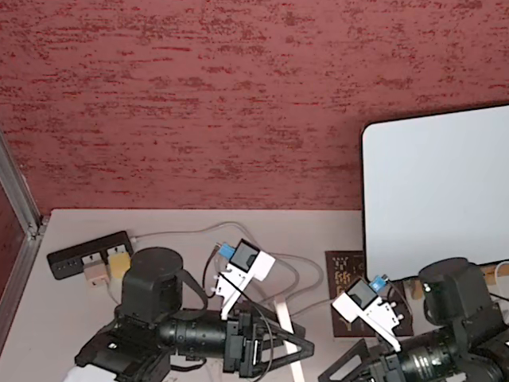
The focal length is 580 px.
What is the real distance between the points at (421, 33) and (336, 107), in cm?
19.4
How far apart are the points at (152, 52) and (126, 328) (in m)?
0.553
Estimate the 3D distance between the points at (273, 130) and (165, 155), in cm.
22.5
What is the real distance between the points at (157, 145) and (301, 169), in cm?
29.0
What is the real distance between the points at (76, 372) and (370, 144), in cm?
59.9
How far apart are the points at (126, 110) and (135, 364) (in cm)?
63.0
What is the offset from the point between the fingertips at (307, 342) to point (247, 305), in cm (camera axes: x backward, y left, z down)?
-2.0, 7.3, -4.4
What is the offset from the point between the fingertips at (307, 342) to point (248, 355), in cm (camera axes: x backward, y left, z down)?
6.4, 6.7, 0.6
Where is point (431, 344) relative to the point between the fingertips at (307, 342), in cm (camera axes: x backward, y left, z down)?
4.7, -13.7, -0.3
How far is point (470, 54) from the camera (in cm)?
97.5
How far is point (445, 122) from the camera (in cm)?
95.1
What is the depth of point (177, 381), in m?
0.995
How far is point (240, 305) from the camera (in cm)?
70.0
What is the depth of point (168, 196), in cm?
122.6
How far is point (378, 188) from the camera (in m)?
0.972
